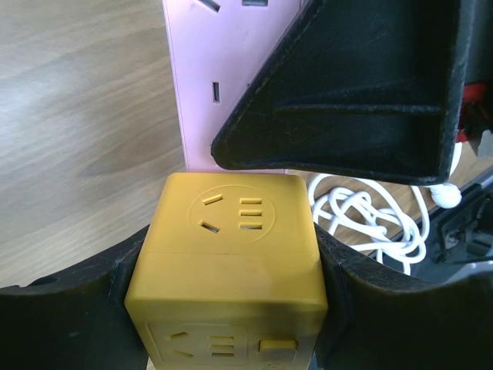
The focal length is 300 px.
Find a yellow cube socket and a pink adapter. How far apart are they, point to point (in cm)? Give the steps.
Yellow cube socket: pixel (226, 293), depth ~ 9.0 cm
Pink adapter: pixel (221, 40), depth ~ 9.9 cm
Difference in the image plane ~ 8.0 cm
Depth difference = 9.9 - 9.0 = 0.9 cm
Straight-line distance = sqrt(difference in the image plane**2 + depth difference**2) = sqrt(8.0**2 + 0.9**2) = 8.1 cm
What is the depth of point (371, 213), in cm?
36.6
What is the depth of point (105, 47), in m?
0.221
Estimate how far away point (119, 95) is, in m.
0.232
